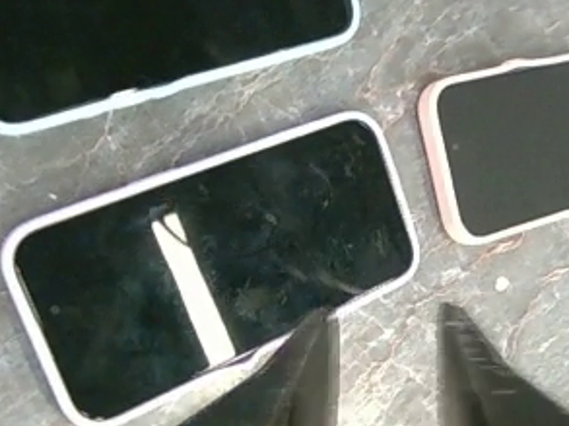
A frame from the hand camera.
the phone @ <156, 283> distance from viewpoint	27.0 centimetres.
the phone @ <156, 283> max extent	15.0 centimetres.
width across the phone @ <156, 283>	7.3 centimetres.
